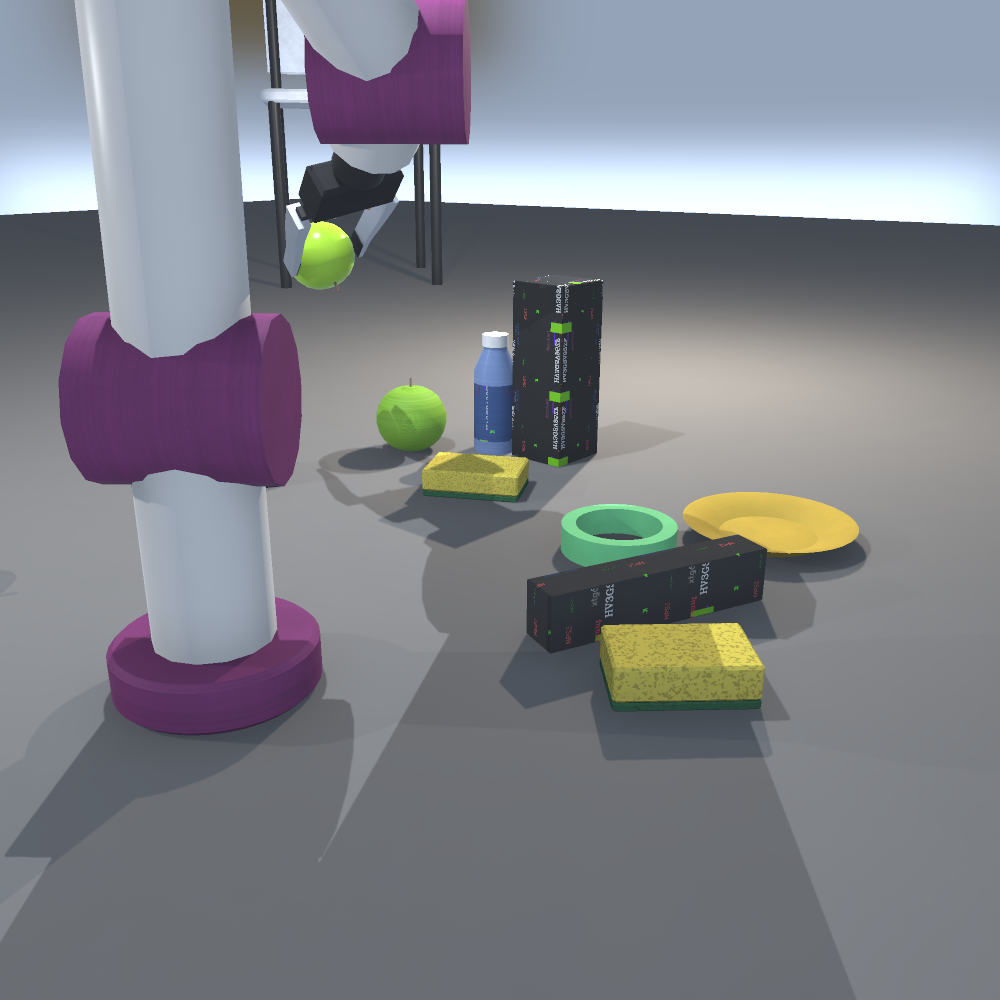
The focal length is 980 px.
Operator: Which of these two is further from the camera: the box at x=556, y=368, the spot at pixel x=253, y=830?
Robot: the box at x=556, y=368
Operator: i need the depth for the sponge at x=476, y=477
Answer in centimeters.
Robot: 98.0cm
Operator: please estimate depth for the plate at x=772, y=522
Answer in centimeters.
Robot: 92.1cm
